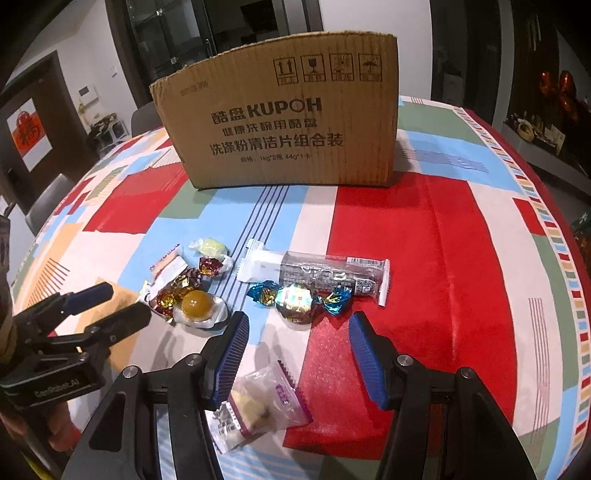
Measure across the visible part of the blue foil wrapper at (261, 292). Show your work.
True size ~ 1.6 cm
Endpoints: (258, 302), (266, 280)
Size in pixels = sqrt((266 - 258)**2 + (302 - 280)**2) = 23 px
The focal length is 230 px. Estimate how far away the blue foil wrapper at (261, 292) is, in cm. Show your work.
Depth = focal length * true size / size in pixels = 230 * 1.6 / 23 = 16.0 cm
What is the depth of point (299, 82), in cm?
14.1
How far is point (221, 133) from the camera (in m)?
0.19
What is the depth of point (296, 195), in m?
0.22
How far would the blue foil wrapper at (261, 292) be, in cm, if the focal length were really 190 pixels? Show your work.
Depth = focal length * true size / size in pixels = 190 * 1.6 / 23 = 13.2 cm
